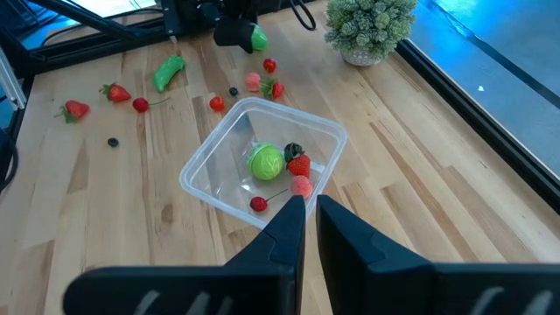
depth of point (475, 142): 42.5cm
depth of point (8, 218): 41.5cm
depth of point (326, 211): 8.8cm
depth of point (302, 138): 45.7cm
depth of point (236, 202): 40.4cm
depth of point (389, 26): 44.4cm
